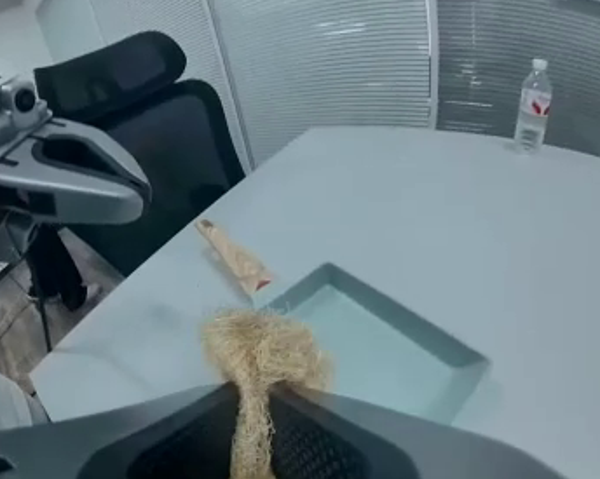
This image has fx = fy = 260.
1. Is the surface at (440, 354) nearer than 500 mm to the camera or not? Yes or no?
yes
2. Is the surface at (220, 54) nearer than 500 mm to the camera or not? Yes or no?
no
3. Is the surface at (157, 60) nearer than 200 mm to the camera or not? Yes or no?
no
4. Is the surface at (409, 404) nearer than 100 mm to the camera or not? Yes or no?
no
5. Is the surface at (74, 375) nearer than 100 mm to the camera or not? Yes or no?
no
